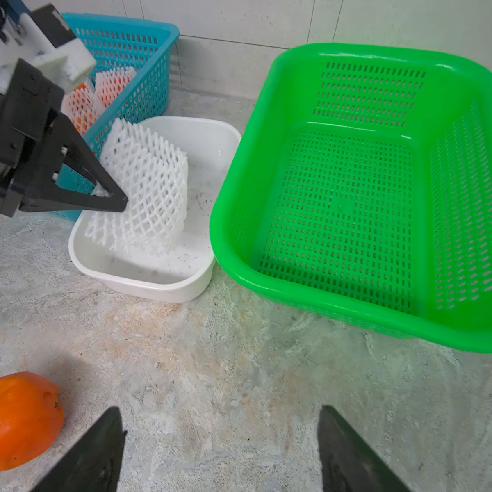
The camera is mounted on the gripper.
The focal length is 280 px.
To grab the round orange fruit at pixel (13, 417), should the gripper move toward the left or right side of the image?
a) left
b) right
Answer: a
If an object sitting exactly at the photo's centre swapped places with the green basket at pixel (374, 224), which way would the green basket at pixel (374, 224) move, right or left?
a) left
b) right
Answer: a
